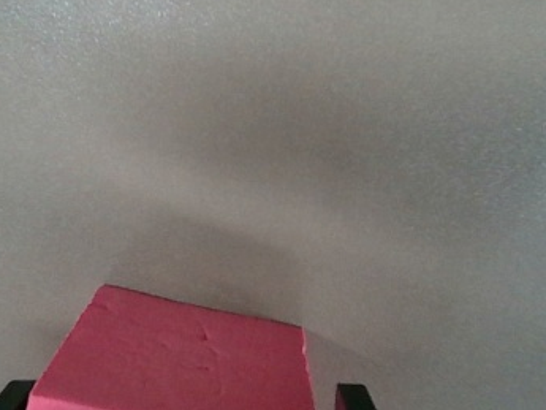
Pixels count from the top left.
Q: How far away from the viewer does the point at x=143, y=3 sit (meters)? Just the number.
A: 0.159
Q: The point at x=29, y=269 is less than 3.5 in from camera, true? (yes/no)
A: no
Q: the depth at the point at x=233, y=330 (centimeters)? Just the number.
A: 17.1
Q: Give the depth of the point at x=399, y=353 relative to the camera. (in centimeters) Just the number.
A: 18.6
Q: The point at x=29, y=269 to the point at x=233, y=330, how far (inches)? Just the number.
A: 2.5
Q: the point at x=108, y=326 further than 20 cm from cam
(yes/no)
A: no
